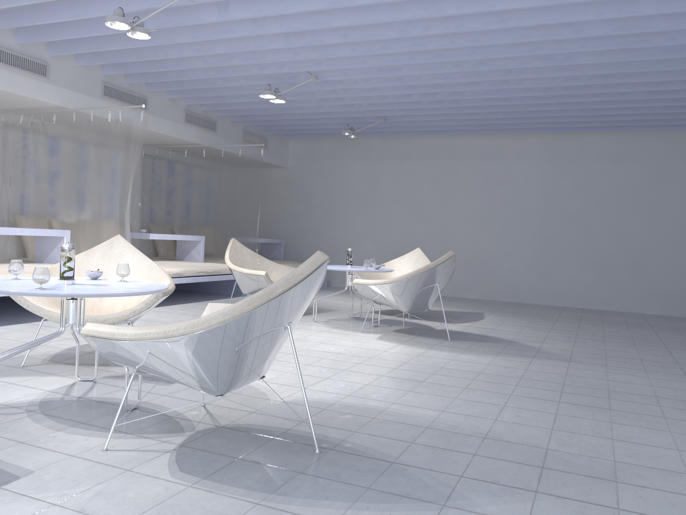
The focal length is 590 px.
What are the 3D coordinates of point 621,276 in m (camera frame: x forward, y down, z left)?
(8.37, 0.27, -3.92)

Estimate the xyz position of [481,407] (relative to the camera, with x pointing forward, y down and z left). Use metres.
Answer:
(2.99, 0.75, -0.70)

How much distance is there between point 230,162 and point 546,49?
4314mm

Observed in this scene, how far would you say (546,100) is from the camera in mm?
6659

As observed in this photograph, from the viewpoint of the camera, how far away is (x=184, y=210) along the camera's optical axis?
8181 mm

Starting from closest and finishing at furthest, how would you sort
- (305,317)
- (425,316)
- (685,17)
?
(685,17)
(305,317)
(425,316)

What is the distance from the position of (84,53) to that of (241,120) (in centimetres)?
280

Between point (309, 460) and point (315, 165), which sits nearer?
point (309, 460)

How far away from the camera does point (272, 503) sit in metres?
1.79

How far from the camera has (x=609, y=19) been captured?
177 inches

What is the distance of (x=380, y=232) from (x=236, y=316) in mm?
7884

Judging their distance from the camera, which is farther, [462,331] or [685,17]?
[462,331]

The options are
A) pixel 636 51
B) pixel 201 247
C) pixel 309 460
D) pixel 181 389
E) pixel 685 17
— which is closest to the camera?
pixel 309 460

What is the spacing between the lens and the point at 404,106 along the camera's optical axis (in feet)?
24.0

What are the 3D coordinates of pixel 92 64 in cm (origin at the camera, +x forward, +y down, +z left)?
(607, -197, 255)

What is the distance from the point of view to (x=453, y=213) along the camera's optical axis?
30.5 ft

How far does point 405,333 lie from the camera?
17.3ft

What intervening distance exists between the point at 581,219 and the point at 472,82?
3343 millimetres

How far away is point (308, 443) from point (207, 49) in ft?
14.1

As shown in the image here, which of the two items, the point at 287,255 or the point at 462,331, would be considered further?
the point at 287,255

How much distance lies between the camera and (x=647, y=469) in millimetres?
2240

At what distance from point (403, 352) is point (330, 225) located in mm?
5932

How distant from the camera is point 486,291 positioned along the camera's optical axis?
911 cm
